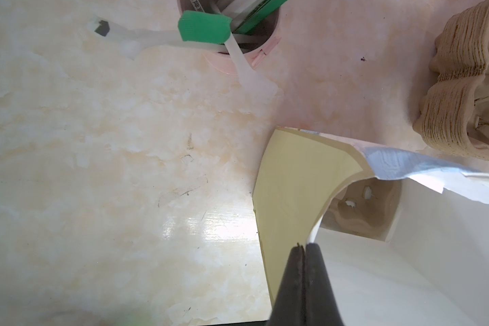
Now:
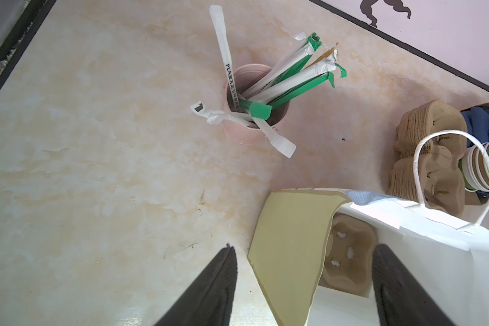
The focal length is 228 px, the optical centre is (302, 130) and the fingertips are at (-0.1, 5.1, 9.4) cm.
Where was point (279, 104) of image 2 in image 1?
[267, 14]
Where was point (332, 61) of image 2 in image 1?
out of view
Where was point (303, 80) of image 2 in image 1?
out of view
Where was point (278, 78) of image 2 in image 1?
out of view
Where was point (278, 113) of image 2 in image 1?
[267, 29]
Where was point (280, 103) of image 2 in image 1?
[267, 12]
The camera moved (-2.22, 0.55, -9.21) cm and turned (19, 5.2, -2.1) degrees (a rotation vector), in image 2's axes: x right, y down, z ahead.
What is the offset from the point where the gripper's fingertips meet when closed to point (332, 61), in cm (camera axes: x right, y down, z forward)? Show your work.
In image 1: out of view, so can't triangulate
Depth by eye ≈ 28.9 cm
Right of the camera ≈ 3.8 cm
Down from the camera ≈ -8.2 cm
Offset = (right, down, depth) - fingertips = (3.8, -8.2, 28.9) - (-0.1, 5.1, 9.4) = (3.9, -13.3, 19.5) cm
Between the fingers? no
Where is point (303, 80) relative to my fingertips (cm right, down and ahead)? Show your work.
In image 1: out of view, so can't triangulate
Depth by eye ≈ 29.7 cm
Right of the camera ≈ 0.2 cm
Down from the camera ≈ -6.0 cm
Offset = (right, down, depth) - fingertips = (0.2, -6.0, 29.7) - (-0.1, 5.1, 9.4) = (0.3, -11.1, 20.3) cm
Between the fingers? no
